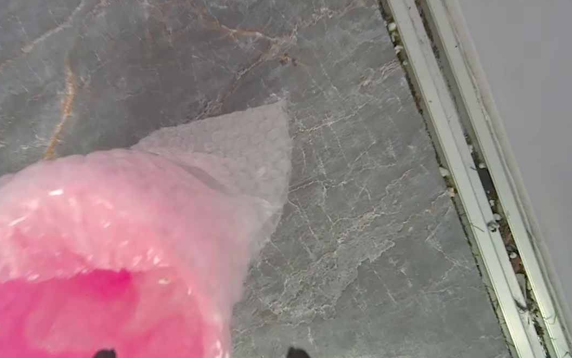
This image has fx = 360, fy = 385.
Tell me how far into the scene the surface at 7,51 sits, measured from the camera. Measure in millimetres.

The depth is 237mm.

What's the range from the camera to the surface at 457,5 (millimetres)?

Looks like 279mm.

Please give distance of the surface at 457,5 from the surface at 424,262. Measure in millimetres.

It's about 165mm.

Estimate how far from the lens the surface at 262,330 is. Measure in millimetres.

278mm or so.

